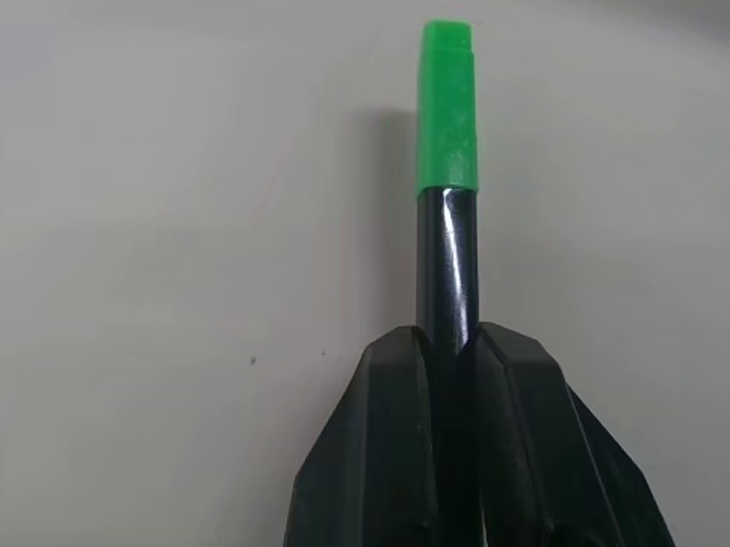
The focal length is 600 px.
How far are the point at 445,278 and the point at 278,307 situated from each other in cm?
4.0

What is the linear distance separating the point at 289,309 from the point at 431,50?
0.181 ft

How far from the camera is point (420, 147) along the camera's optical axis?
10.3 centimetres

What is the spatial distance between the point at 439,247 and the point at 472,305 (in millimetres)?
11

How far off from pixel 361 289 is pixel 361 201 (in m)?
0.020

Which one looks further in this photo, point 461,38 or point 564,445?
point 461,38

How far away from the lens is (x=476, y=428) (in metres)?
0.082

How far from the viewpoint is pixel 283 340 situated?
117 mm

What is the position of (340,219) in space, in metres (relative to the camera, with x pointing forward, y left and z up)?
(0.126, 0.005, 0.011)

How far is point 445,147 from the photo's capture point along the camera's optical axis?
0.327 ft

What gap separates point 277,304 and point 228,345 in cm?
1.2

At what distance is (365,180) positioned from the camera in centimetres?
12.9

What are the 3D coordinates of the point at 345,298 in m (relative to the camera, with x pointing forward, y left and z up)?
(0.119, 0.004, -0.005)

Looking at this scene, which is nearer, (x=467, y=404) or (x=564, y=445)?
(x=564, y=445)

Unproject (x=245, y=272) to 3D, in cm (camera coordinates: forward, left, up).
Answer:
(12.4, 2.4, 0.0)

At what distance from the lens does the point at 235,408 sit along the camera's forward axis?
112 millimetres

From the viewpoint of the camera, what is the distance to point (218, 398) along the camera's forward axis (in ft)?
0.372

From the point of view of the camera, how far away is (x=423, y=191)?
0.328 ft

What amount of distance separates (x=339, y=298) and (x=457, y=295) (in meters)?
0.033

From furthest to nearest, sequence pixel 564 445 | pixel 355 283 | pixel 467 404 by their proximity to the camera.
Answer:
pixel 355 283 > pixel 467 404 > pixel 564 445

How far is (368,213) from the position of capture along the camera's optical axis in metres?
0.125

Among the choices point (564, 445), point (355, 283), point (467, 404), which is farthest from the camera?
point (355, 283)

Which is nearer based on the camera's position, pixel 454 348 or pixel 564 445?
pixel 564 445
